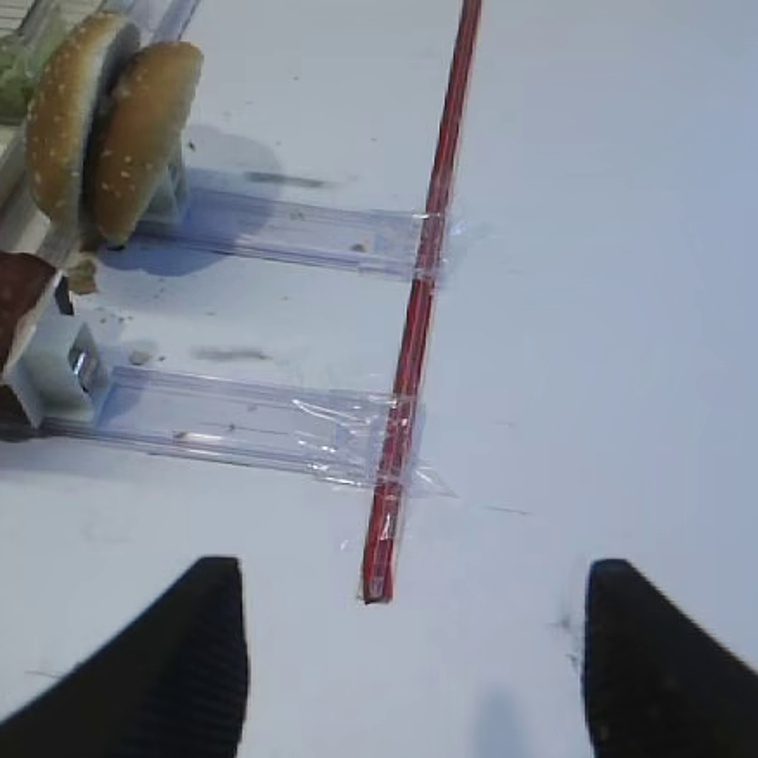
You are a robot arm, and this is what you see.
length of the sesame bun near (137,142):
8.2 centimeters.
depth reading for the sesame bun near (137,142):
32.0 centimeters.
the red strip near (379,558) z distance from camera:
30.6 centimeters.
